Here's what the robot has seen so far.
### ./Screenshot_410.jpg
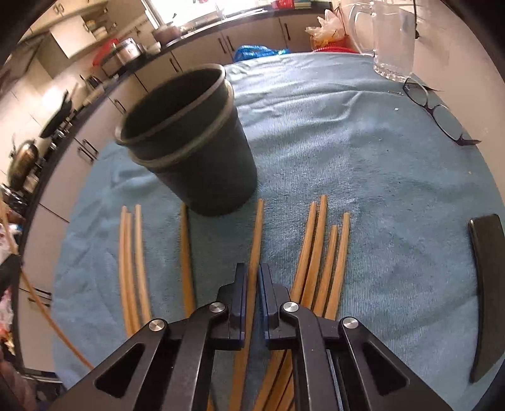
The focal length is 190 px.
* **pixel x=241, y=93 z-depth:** 256 millimetres.
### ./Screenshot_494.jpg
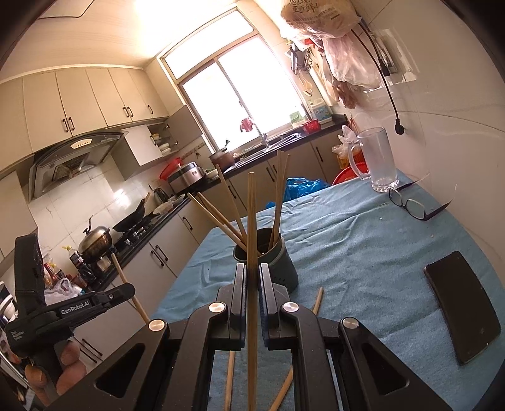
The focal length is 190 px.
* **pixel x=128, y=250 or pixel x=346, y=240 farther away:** Pixel x=128, y=250.
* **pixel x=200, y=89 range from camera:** 1847 millimetres.
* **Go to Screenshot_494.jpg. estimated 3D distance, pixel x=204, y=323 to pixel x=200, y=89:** 2415 millimetres.
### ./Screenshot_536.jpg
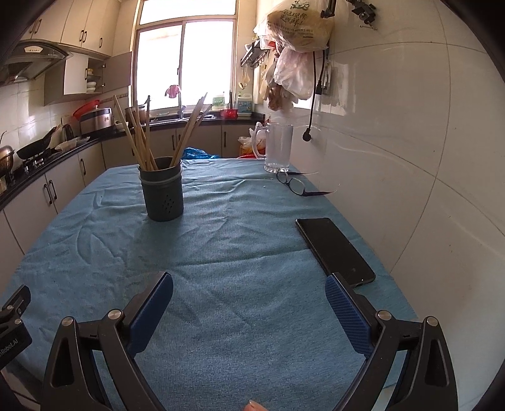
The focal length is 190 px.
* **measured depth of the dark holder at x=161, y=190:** 303 millimetres.
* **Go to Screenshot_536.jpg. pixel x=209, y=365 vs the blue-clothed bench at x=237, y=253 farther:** The blue-clothed bench at x=237, y=253.
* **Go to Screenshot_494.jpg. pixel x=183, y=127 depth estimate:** 2002 millimetres.
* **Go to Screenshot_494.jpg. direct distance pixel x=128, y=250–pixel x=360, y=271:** 1218 millimetres.
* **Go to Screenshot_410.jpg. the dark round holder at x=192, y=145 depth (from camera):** 96 millimetres.
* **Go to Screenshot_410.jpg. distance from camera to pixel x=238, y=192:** 152 millimetres.
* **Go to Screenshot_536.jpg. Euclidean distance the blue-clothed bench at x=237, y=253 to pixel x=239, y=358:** 155 millimetres.
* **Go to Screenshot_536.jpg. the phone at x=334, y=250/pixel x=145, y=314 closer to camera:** Pixel x=145, y=314.
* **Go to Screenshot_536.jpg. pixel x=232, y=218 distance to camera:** 359 millimetres.
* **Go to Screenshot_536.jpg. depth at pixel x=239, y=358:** 151 millimetres.
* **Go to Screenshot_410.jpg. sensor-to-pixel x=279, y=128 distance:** 196 millimetres.
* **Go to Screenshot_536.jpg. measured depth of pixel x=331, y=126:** 587 millimetres.
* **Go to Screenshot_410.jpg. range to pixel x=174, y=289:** 149 millimetres.
